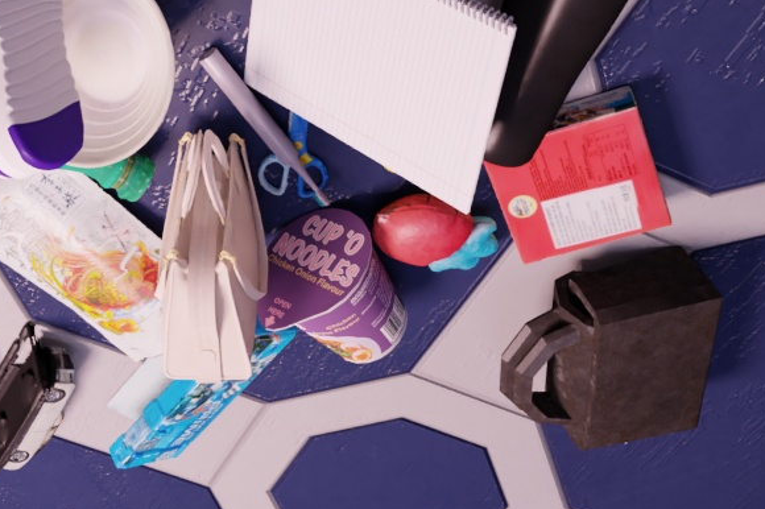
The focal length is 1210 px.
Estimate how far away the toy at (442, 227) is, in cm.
115.1
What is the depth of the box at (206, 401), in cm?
128.0
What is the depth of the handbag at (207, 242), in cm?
106.8
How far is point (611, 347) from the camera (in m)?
1.150
